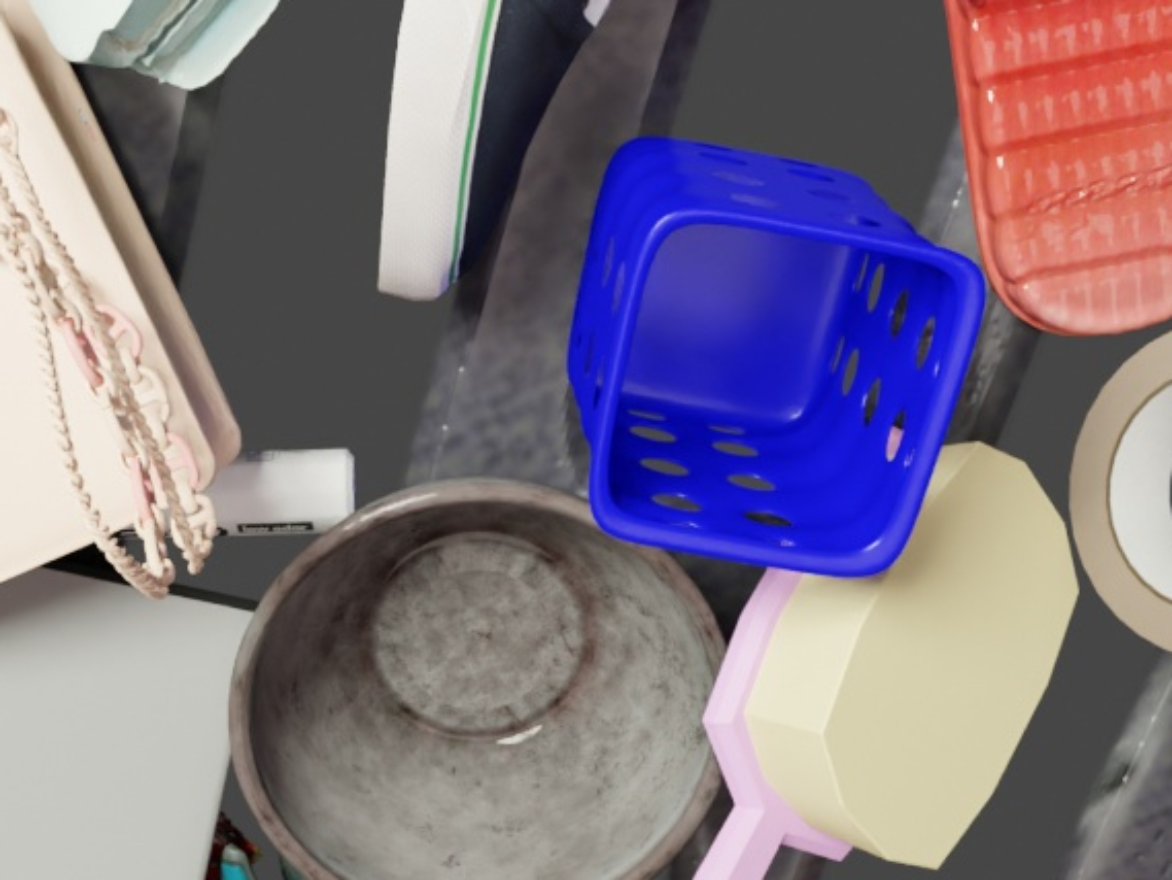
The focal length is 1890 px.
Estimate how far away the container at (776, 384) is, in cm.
50.3
